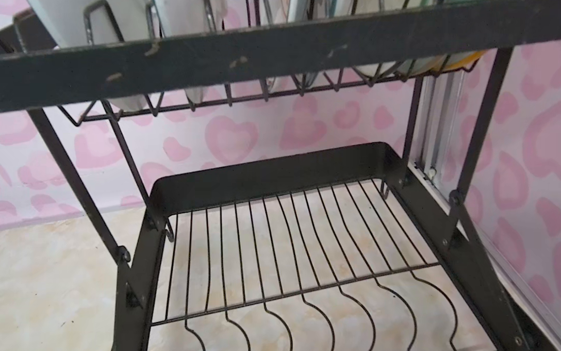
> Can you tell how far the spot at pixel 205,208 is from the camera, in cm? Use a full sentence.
The range from the camera to the spot at pixel 205,208 is 42.4 cm.
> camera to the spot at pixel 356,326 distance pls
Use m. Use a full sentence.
Measured from the camera, the spot at pixel 356,326 is 0.292 m away.
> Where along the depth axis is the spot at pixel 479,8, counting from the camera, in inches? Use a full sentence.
From the lens, the spot at pixel 479,8 is about 5.6 in away.
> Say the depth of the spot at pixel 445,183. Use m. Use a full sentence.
From the lens, the spot at pixel 445,183 is about 0.497 m away.
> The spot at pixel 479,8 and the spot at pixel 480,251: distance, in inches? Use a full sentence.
Measured point to point, the spot at pixel 479,8 and the spot at pixel 480,251 are 6.8 in apart.
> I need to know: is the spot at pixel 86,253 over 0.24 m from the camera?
Yes
